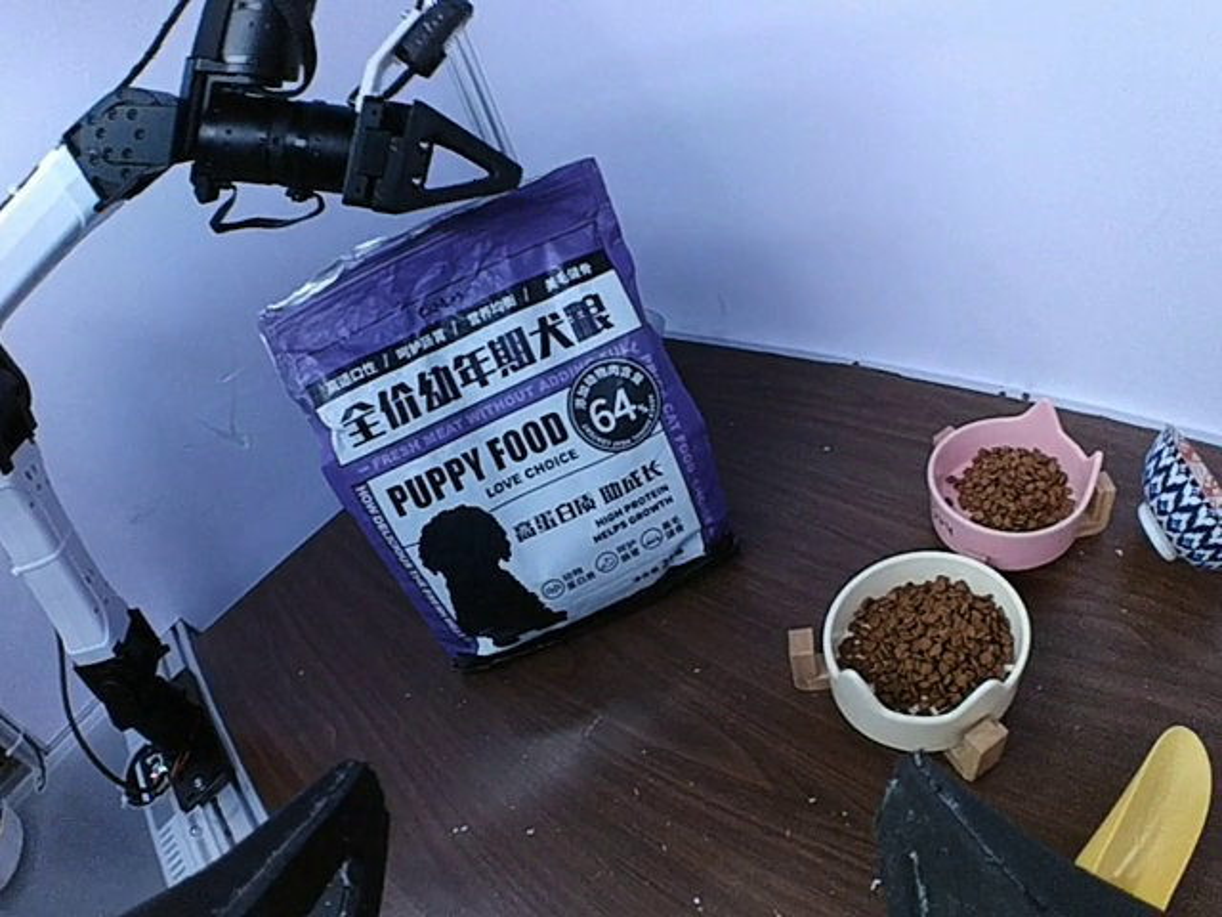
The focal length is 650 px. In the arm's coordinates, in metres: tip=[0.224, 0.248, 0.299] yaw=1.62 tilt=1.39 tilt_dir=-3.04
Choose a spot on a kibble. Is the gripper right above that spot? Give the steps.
Kibble: at (927, 640)
Going straight down, the gripper lands: below the picture
Offset right in the picture: about 0.112 m
Offset up in the picture: about 0.175 m
Picture right, in the arm's axes = (cos(yaw), sin(yaw)) = (cos(1.62), sin(1.62)) = (-0.049, 0.999)
Picture up, in the arm's axes = (-sin(yaw), cos(yaw)) = (-0.999, -0.049)
Move = offset right * picture right + offset up * picture up = 0.112 * (-0.049, 0.999) + 0.175 * (-0.999, -0.049) = (-0.180, 0.103) m
Target = tip + move = (0.224, 0.248) + (-0.180, 0.103) = (0.044, 0.351) m
Length of the move = sqrt((-0.180)^2 + 0.103^2) = 0.207 m
Lined up (within 0.02 m)? 0.207 >= 0.02, so no
